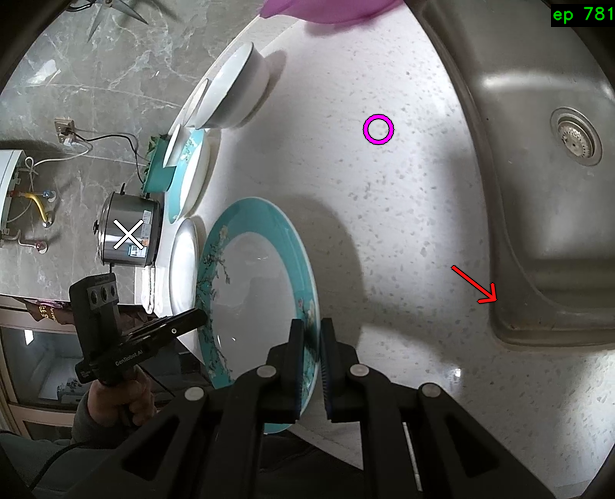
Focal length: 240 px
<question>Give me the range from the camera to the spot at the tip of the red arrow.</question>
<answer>8.7 cm.</answer>
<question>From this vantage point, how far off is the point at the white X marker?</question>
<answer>54.7 cm.</answer>
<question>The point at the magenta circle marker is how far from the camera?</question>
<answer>13.8 cm.</answer>
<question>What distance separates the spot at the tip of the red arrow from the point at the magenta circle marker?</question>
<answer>12.8 cm.</answer>
